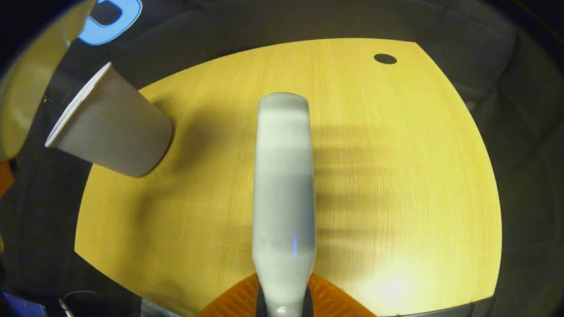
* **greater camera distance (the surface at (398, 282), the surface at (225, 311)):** The surface at (398, 282).
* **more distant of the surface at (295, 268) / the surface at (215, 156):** The surface at (215, 156).
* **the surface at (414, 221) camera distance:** 21.9 cm.
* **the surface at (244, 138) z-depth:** 35.0 cm.
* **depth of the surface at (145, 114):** 33.2 cm.
